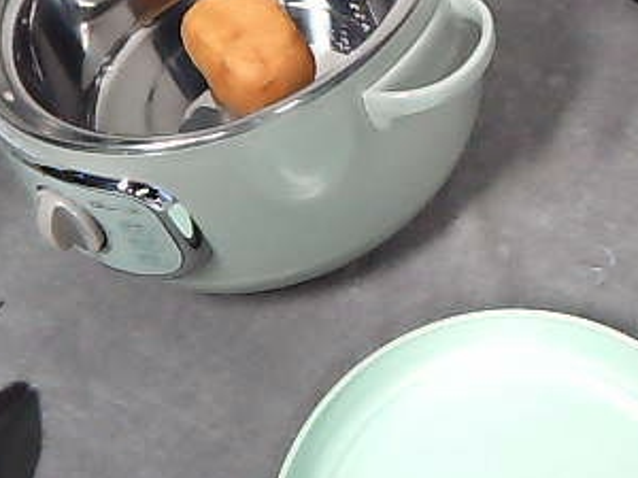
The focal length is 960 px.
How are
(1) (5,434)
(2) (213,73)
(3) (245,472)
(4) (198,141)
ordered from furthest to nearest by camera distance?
(2) (213,73) → (3) (245,472) → (4) (198,141) → (1) (5,434)

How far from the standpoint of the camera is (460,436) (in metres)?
0.43

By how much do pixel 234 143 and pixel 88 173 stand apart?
0.07 metres

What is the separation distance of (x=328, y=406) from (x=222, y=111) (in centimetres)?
19.1

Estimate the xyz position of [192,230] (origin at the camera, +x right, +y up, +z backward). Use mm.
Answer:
(-56, 4, -431)

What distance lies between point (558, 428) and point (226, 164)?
182mm

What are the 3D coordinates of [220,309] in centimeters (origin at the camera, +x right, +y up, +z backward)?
(-5.2, -3.7, -51.2)

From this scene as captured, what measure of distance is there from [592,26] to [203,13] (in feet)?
0.75

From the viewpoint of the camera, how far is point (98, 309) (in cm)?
53.4

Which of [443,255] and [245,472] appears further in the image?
[443,255]

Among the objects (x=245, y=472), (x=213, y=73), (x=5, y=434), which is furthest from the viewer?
(x=213, y=73)

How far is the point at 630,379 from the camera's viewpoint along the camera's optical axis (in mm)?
413

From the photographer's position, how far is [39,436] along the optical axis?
0.11 m

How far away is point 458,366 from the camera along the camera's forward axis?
17.42 inches

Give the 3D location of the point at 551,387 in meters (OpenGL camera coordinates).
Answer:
(0.104, -0.066, -0.427)

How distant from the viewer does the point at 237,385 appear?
48.4 cm

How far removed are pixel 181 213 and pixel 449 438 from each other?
15.4 centimetres

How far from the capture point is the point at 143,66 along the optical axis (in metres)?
0.54

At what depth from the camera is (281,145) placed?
0.40 metres

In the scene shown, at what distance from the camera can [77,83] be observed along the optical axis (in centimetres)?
50.7

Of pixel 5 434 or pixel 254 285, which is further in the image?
pixel 254 285

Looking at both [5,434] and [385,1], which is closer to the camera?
[5,434]

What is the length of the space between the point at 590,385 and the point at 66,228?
246mm
